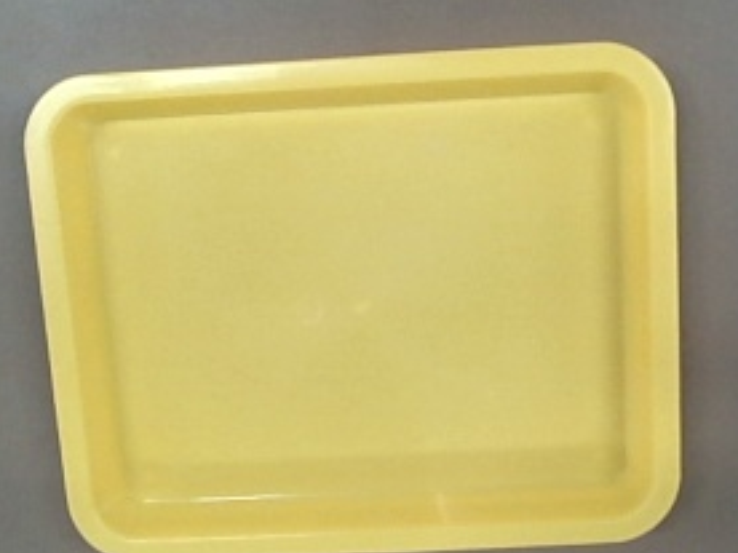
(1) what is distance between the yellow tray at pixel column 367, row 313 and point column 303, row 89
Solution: 12.6 cm
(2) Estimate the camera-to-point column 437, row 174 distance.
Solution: 55.7 cm
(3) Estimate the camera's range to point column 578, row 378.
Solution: 56.8 cm
